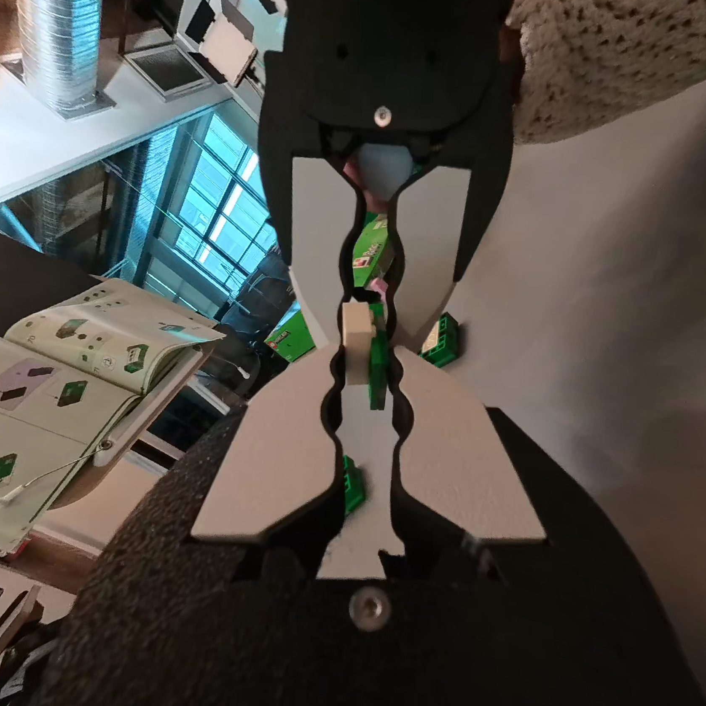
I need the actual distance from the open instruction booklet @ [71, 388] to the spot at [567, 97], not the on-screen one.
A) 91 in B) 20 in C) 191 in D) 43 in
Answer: B
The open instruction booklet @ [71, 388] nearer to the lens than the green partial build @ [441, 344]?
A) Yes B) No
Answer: B
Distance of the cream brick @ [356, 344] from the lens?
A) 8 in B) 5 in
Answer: B
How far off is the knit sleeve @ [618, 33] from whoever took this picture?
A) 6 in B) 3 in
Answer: A
